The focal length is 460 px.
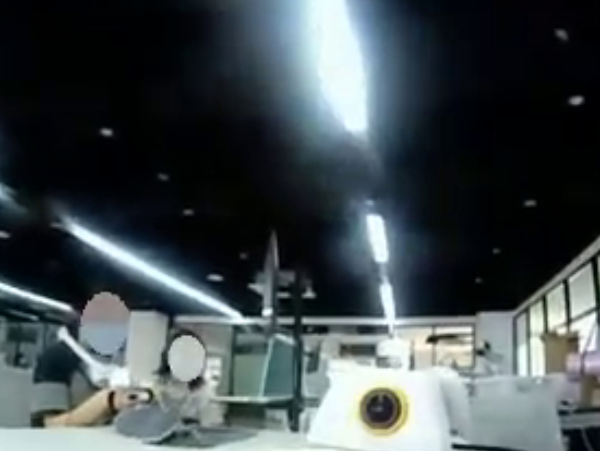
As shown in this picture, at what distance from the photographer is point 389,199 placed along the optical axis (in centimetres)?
410.0

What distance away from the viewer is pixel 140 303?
6.022 m

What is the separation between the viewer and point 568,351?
2824mm

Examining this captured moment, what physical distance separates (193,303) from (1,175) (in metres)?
3.088

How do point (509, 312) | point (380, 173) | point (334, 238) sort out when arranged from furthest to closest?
1. point (509, 312)
2. point (334, 238)
3. point (380, 173)

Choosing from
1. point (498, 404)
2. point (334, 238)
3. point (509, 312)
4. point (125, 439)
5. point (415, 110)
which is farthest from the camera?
point (509, 312)

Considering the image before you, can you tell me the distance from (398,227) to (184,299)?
3015 mm

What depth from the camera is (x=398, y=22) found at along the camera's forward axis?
2.322 meters

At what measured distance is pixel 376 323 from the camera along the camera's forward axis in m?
5.720

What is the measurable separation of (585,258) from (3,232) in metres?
7.083

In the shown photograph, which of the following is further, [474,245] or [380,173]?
[474,245]

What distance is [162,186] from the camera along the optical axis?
13.166 ft

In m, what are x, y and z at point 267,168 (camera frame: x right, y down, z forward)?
(-0.267, -0.463, 3.746)

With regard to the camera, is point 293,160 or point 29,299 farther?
point 29,299

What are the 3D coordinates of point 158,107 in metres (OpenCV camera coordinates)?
(-0.985, -0.836, 3.057)

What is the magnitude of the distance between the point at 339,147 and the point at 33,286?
468.4 cm

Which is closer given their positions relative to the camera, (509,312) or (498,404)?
(498,404)

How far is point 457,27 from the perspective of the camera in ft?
7.514

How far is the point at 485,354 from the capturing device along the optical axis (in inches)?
205.63

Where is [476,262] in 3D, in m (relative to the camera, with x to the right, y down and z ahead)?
(2.116, 0.414, 5.248)

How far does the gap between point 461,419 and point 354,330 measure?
18.261 ft

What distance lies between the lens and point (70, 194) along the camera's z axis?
4.098 meters

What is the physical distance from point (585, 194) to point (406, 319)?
296.4 cm
